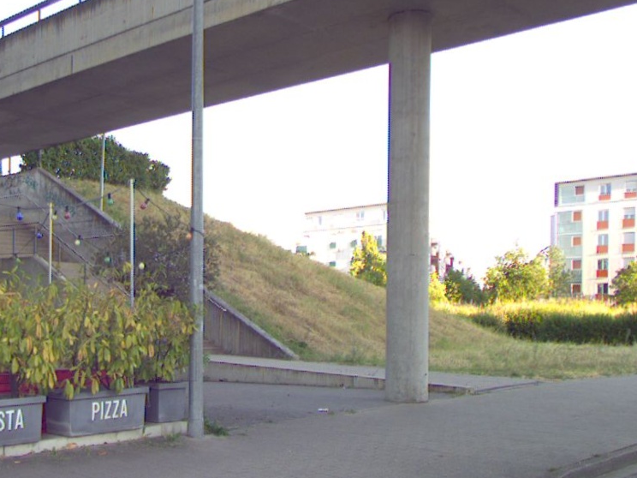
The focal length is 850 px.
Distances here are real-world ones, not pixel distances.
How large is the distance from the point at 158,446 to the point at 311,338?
14.0 meters

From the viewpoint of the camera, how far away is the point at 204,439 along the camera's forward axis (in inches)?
333

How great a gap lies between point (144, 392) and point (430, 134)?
6.52m

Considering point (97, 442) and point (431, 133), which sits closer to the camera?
point (97, 442)

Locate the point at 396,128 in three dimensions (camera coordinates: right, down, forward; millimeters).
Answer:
(1071, -1537, 13282)

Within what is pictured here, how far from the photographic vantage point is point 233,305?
2145 cm

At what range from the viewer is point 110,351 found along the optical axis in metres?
7.81

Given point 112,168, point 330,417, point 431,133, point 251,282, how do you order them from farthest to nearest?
point 112,168 → point 251,282 → point 431,133 → point 330,417

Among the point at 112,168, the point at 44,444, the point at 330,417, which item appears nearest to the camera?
the point at 44,444

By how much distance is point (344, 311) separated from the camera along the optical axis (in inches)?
1060

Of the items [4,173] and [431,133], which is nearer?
[431,133]

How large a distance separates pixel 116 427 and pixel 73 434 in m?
0.52

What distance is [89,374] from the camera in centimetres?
783

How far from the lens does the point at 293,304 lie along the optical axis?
80.5 feet

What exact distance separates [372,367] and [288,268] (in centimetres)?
1195

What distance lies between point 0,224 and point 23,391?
19.4 m

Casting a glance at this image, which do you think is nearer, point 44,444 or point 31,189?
point 44,444

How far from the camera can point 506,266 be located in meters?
77.2

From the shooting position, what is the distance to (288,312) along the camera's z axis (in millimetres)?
23443

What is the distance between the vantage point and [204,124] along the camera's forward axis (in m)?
9.06

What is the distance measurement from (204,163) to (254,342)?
40.1 ft

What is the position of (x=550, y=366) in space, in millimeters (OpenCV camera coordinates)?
(4705, 2612, 19370)

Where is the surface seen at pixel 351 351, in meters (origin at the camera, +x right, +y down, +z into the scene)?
(0.70, 2.48, 20.03)
